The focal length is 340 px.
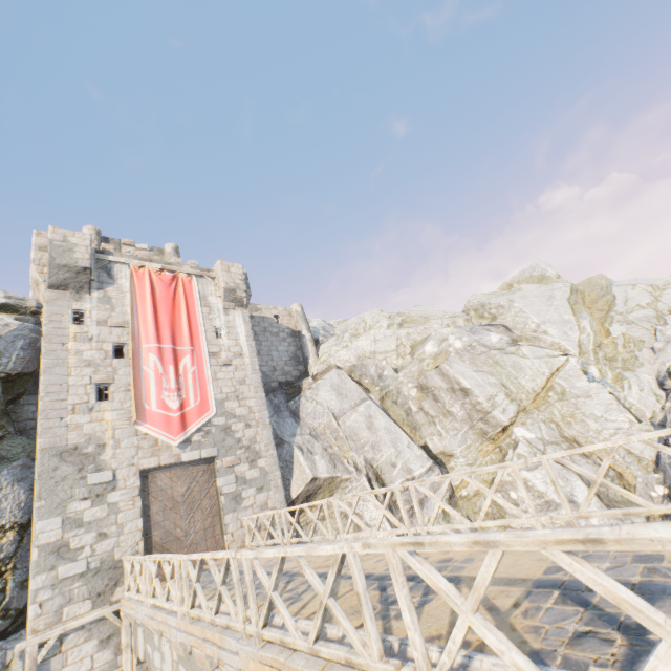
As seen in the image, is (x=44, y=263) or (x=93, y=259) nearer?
(x=44, y=263)

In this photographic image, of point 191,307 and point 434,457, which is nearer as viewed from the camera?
point 191,307

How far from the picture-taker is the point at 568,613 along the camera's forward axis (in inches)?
137

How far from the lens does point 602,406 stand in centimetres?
1672

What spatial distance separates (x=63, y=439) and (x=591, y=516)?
15344 mm

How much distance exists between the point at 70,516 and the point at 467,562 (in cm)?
1262

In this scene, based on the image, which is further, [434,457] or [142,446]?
[434,457]

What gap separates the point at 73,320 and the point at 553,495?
23.1 m

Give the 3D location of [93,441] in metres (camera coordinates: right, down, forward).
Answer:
(-9.02, 3.97, 12.52)

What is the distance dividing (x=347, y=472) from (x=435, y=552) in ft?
38.5

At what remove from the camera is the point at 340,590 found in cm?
607

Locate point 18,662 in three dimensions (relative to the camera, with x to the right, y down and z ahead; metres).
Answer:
(-9.79, 10.08, 10.35)

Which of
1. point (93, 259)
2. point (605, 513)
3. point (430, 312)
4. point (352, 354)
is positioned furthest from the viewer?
point (430, 312)

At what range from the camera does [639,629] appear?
2.98 m

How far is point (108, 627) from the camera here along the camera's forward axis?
419 inches

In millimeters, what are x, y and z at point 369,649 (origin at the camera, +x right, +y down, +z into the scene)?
(334, 3082, 3293)

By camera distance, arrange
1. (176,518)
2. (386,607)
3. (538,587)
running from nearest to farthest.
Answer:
(538,587)
(386,607)
(176,518)

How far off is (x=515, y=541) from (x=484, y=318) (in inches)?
987

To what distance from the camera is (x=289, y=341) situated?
24781mm

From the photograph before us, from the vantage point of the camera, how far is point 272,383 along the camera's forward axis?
22.2 m

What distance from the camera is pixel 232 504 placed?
14.5 metres

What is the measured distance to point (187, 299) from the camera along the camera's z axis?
1750 cm

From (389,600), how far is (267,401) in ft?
55.3
